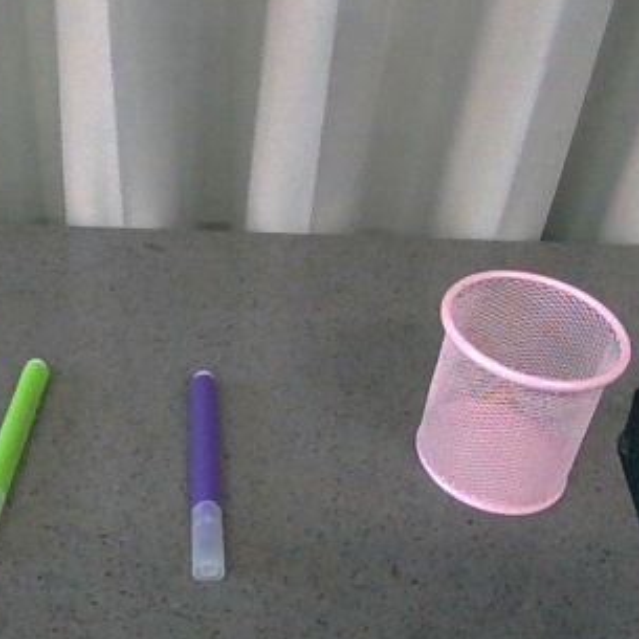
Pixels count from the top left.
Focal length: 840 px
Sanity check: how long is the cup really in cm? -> 12.7 cm
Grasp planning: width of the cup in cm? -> 7.3 cm
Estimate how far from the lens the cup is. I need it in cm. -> 46.3 cm
